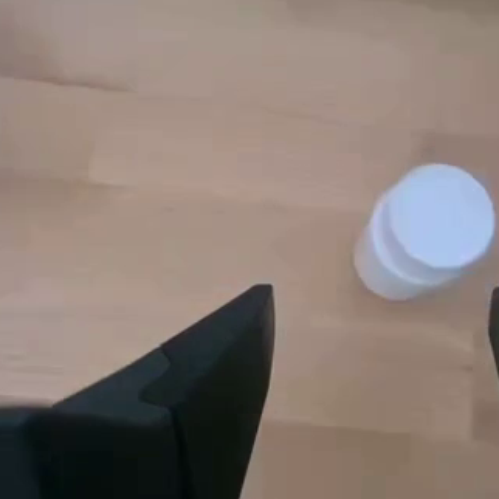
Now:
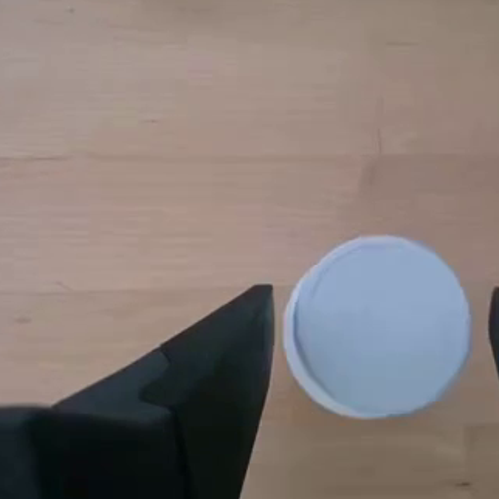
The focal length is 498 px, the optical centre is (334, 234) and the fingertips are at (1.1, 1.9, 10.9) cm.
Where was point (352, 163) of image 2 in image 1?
[412, 135]
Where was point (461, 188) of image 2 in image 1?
[492, 162]
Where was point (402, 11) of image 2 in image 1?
[463, 26]
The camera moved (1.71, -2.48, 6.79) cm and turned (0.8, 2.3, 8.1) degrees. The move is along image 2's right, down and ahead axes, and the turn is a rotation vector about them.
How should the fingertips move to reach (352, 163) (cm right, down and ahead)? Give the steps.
Same point in image 1: (412, 135)
Lens distortion: small
Corrected for the turn = (412, 135) rotated by (-0.8, -2.3, -8.1) degrees = (377, 134)
Parallax in y = 134 - 163 = -29 px
Pixels from centre = 134 - 234 = -100 px
Depth = (focal length * move down - pixels from centre * move ahead) / parallax = (498 * (-2.48) - (-100) * 6.79) / (-29) = (-1235.04 - (-679)) / (-29) = -556.04 / (-29) = 19.2 cm
Right of the camera = (x - centre x) * depth / focal length = (352 - 334) * 19.2 / 498 = 0.7 cm
Down from the camera = (y - centre y) * depth / focal length = (163 - 234) * 19.2 / 498 = -2.7 cm
Offset = (right, down, depth) - fingertips = (0.7, -2.7, 19.2) - (1.1, 1.9, 10.9) = (-0.4, -4.6, 8.3) cm
Between the fingers? no
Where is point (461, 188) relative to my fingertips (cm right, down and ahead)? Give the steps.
Same point in image 1: (492, 162)
Lens distortion: small
Corrected for the turn = (492, 162) rotated by (-0.8, -2.3, -8.1) degrees = (459, 150)
Parallax in y = 150 - 188 = -38 px
Pixels from centre = 150 - 234 = -84 px
Depth = (focal length * move down - pixels from centre * move ahead) / parallax = (498 * (-2.48) - (-84) * 6.79) / (-38) = (-1235.04 - (-570.36)) / (-38) = -664.68 / (-38) = 17.5 cm
Right of the camera = (x - centre x) * depth / focal length = (461 - 334) * 17.5 / 498 = 4.5 cm
Down from the camera = (y - centre y) * depth / focal length = (188 - 234) * 17.5 / 498 = -1.6 cm
Offset = (right, down, depth) - fingertips = (4.5, -1.6, 17.5) - (1.1, 1.9, 10.9) = (3.4, -3.5, 6.6) cm
Between the fingers? no
